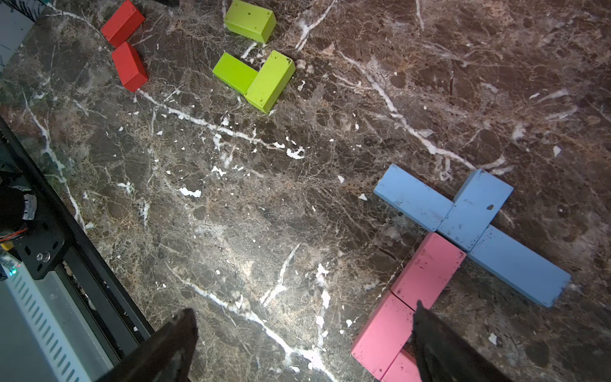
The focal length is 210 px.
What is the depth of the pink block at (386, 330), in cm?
17.0
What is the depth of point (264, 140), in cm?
24.7
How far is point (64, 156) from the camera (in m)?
0.321
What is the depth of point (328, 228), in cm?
21.7
